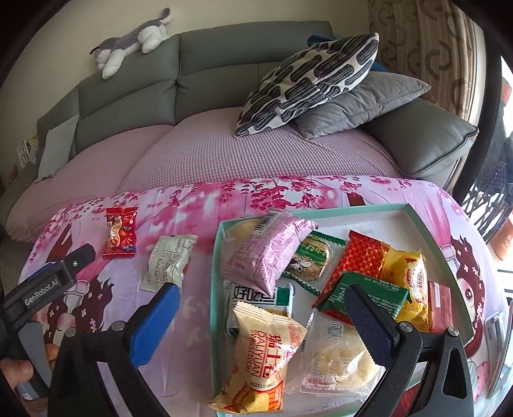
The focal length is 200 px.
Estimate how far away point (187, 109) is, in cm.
74.3
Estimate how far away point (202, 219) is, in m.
0.285
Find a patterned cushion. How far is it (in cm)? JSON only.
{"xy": [326, 70], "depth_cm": 29.4}
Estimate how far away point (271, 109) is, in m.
0.401
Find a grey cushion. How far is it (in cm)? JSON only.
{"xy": [382, 91], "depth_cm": 33.4}
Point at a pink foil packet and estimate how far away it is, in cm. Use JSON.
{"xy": [262, 258], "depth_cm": 17.1}
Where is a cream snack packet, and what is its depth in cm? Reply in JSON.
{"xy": [170, 255], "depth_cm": 22.7}
